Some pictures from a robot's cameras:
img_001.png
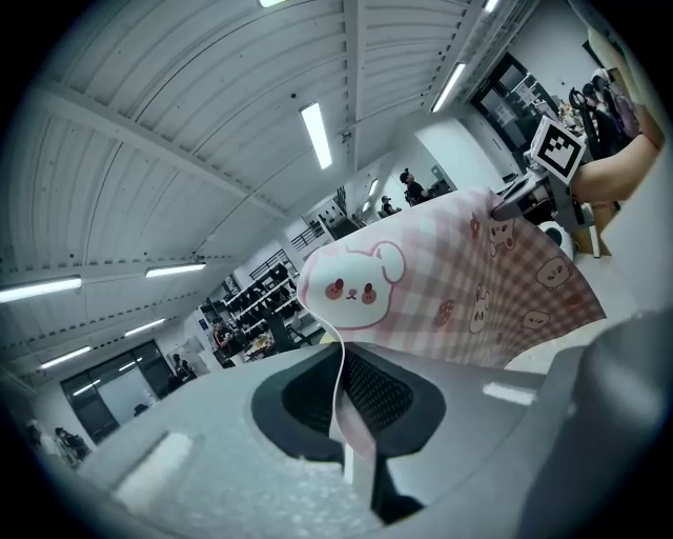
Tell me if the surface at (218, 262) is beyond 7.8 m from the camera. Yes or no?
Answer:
no
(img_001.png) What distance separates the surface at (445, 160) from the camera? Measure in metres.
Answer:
2.43 m
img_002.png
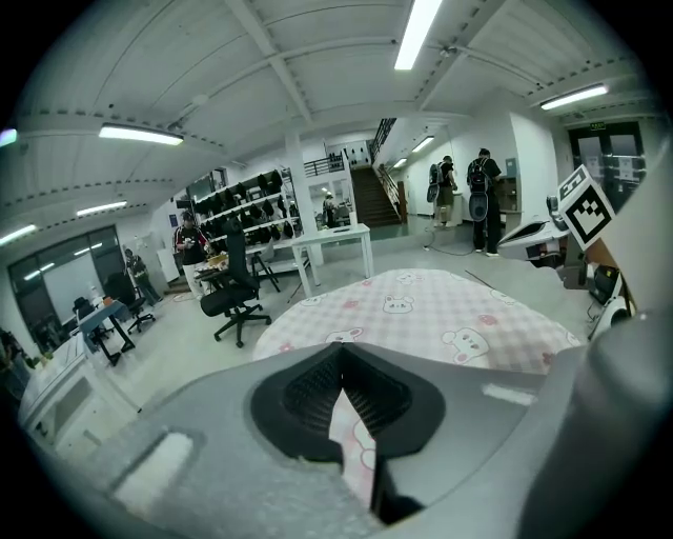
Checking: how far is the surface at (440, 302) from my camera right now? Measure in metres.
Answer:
0.36 m
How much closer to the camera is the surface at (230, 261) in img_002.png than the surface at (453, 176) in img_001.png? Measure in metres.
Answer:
0.97 m
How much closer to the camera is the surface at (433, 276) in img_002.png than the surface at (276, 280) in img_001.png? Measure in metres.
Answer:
2.83 m
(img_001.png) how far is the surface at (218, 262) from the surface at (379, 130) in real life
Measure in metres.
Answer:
4.53 m
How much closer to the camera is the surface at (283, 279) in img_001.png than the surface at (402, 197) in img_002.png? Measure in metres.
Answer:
0.93 m
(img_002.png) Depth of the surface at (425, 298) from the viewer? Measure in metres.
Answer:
0.39 m
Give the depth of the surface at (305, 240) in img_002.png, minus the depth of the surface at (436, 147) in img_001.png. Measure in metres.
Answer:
-0.85 m
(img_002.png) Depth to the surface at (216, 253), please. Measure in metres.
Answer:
2.61 m
